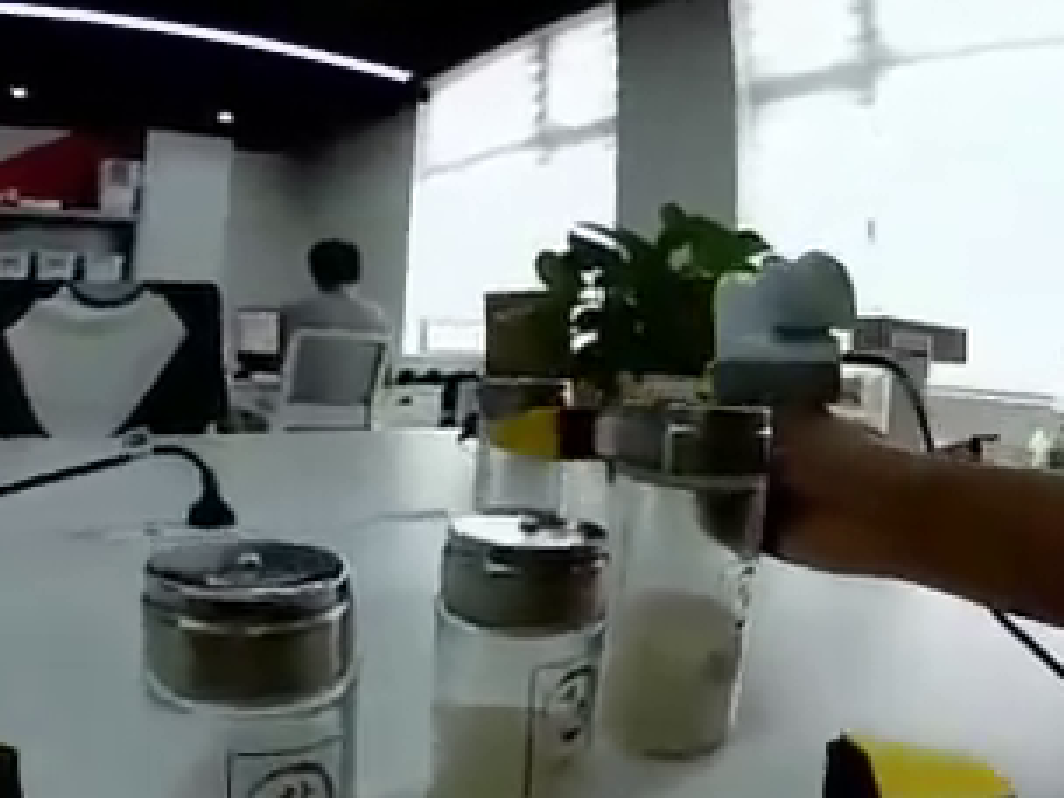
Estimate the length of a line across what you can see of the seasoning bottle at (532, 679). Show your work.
True size ≈ 4.2 cm
Edges: (435, 672), (595, 684)
Size in the image = √((595 - 435)² + (684 - 672)²) = 160 px
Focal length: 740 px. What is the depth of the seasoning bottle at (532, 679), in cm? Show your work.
Depth = focal length · true size / size in the image = 740 · 4.2 / 160 = 19.4 cm
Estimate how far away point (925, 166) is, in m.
1.938
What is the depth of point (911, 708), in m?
0.254
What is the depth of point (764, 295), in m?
0.323
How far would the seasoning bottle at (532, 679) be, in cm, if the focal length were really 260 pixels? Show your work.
Depth = focal length · true size / size in the image = 260 · 4.2 / 160 = 6.8 cm
